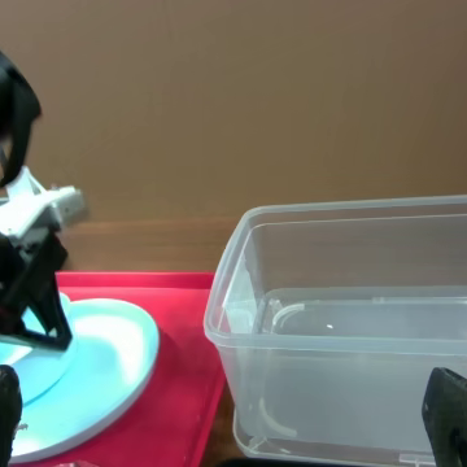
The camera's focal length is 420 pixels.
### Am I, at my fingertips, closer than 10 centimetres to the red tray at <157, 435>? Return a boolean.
false

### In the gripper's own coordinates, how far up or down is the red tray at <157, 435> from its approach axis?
down 18.6 centimetres

